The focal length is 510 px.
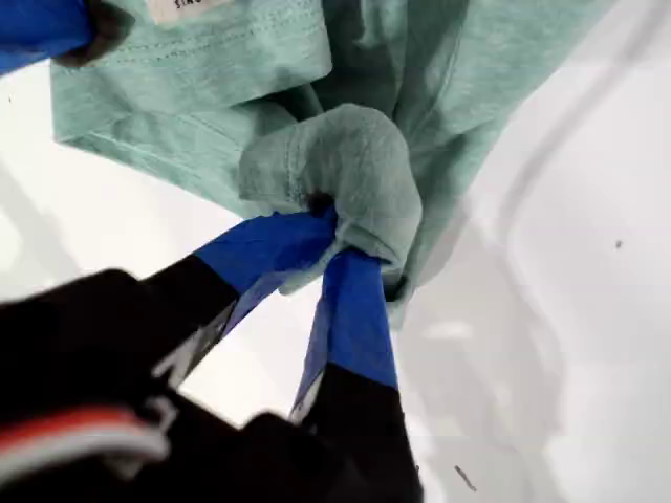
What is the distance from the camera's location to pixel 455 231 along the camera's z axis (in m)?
0.223

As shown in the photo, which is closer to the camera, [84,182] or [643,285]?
[643,285]

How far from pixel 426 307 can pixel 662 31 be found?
13.9 centimetres

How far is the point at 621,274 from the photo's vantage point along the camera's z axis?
20.4cm

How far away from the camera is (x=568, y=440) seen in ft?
0.808

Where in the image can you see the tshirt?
(346, 169)

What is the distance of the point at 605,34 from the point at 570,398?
154 millimetres

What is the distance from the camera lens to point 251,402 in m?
0.323

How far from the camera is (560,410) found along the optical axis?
241mm

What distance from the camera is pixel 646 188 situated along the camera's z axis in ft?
0.614

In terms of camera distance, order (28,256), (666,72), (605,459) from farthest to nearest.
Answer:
(28,256) → (605,459) → (666,72)

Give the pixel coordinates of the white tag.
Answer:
(194, 9)

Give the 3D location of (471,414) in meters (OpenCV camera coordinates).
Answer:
(0.070, 0.083, 0.262)

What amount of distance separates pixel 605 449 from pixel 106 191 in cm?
28.5

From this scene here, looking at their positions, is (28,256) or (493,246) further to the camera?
(28,256)

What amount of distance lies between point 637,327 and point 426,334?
8.8 cm

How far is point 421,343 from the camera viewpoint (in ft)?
0.832

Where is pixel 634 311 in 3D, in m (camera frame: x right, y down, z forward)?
(0.120, 0.024, 0.207)

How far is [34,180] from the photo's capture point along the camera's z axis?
30.7cm
